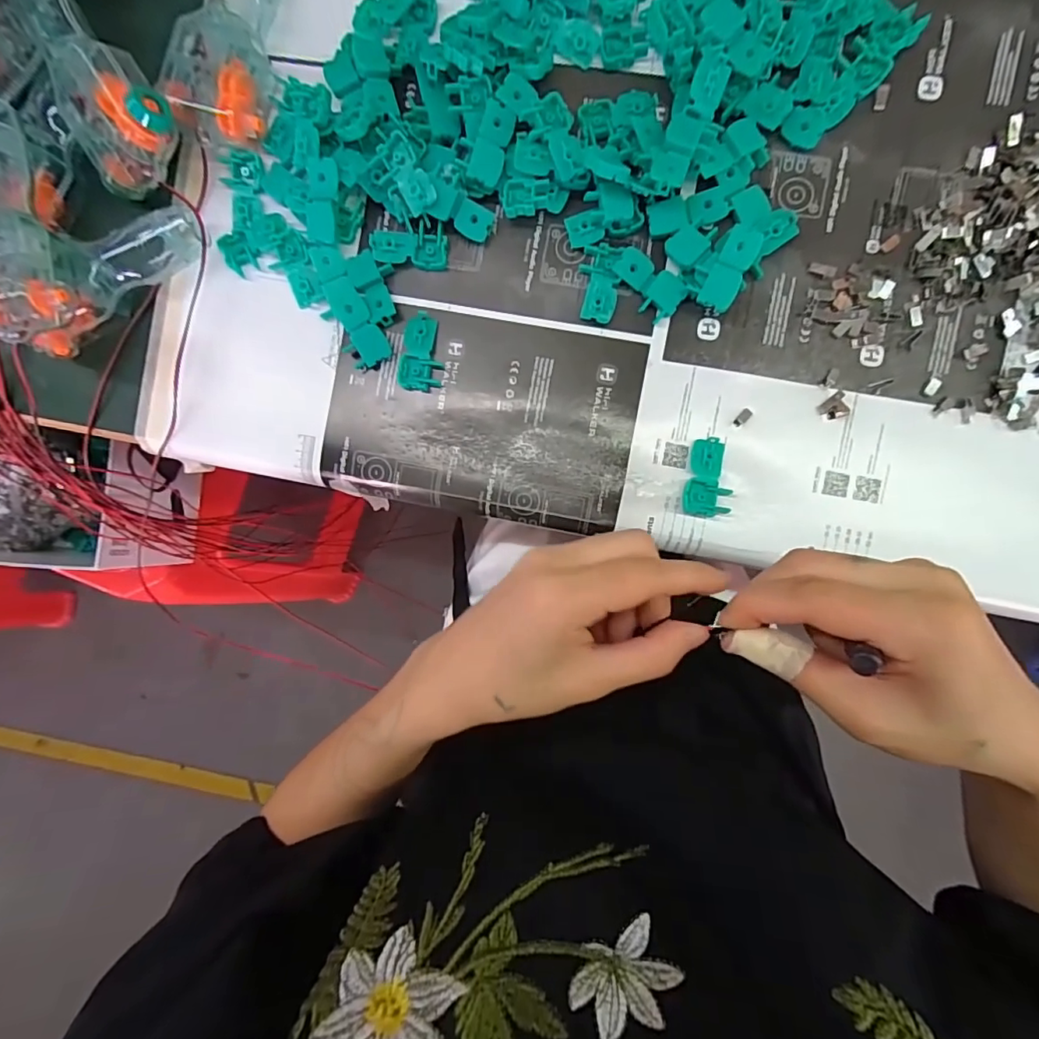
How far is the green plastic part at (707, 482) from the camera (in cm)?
29.6
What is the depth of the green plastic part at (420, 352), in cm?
31.0
